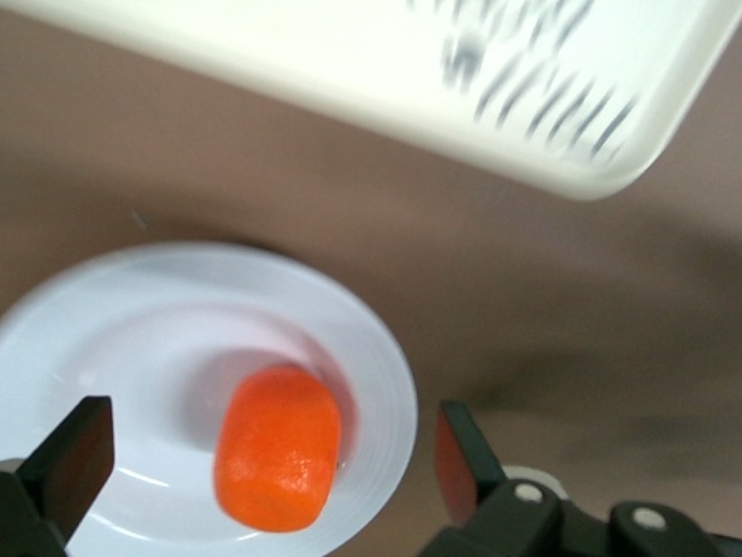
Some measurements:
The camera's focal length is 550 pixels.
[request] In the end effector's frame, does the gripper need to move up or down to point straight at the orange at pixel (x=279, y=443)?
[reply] It's down in the gripper's frame.
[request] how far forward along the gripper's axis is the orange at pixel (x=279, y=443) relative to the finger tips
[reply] That'd be 2.8 in.
